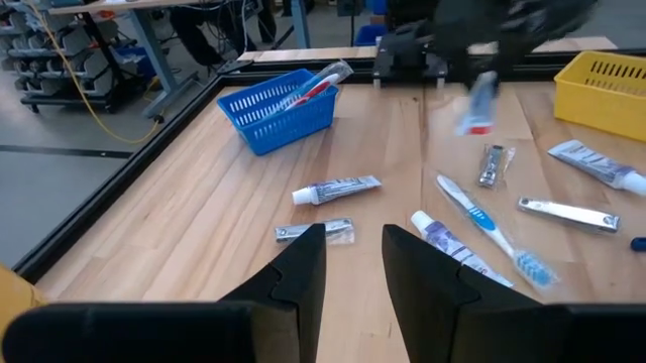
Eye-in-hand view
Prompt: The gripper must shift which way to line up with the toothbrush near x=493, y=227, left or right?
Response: right

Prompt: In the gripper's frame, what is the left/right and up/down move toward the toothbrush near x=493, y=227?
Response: right 6.0 inches; down 3.6 inches

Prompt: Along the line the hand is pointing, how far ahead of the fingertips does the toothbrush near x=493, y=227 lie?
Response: 7.4 inches

